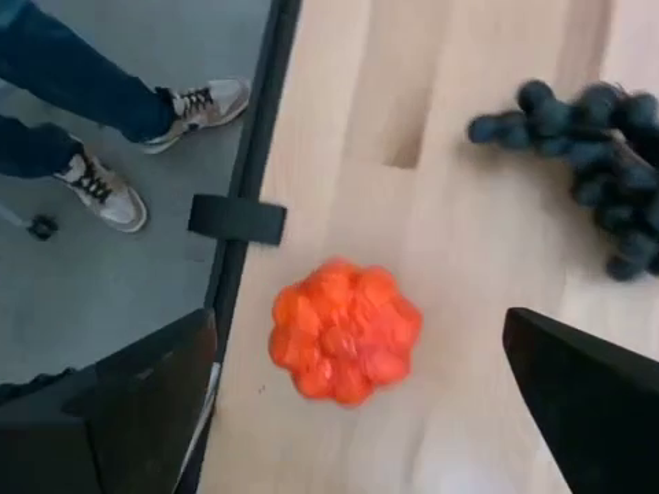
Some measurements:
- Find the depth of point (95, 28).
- 1.207 meters
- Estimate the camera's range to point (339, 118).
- 0.275 meters
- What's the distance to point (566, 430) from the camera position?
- 0.085 meters
